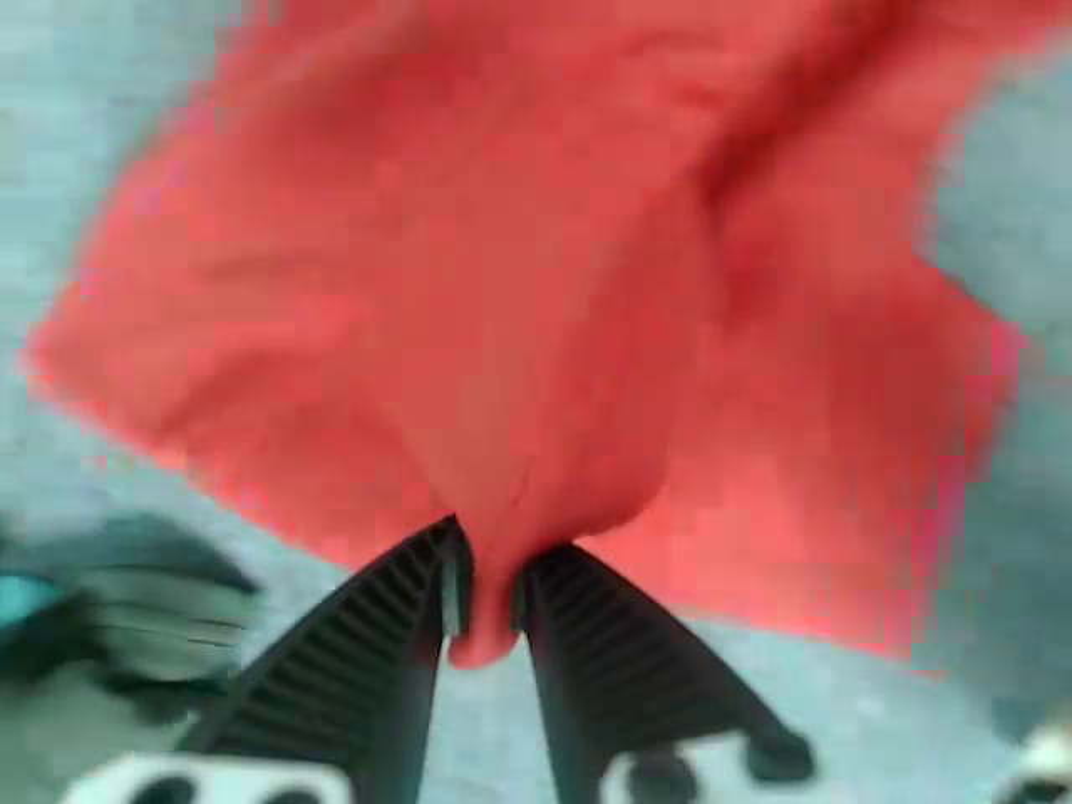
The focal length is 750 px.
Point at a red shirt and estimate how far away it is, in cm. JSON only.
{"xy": [553, 302], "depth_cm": 18.7}
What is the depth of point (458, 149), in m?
0.182
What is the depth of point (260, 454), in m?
0.213
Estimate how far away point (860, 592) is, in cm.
21.6
